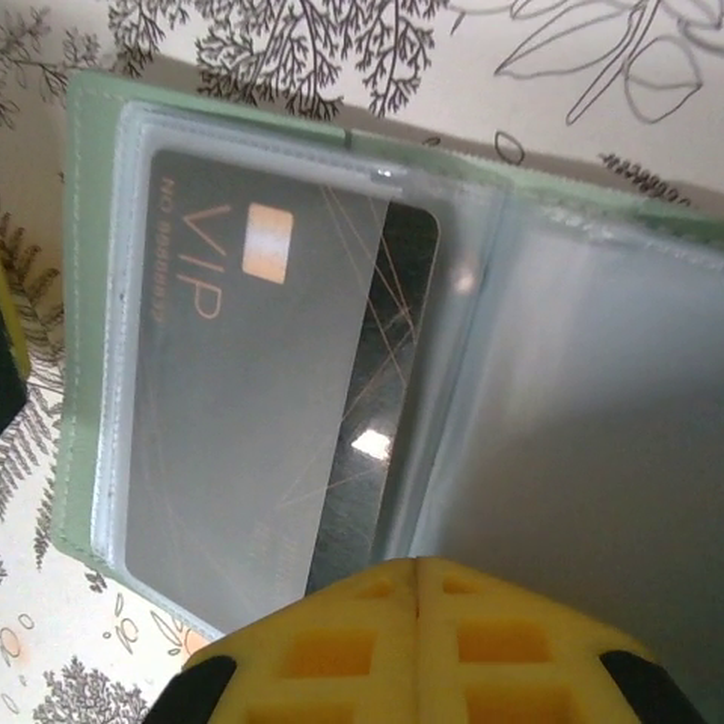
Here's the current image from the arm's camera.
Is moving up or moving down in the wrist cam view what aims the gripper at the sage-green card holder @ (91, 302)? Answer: up
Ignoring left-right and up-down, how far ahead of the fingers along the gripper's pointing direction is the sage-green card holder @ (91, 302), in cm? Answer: 5.2 cm
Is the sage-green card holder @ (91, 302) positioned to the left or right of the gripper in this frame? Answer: left
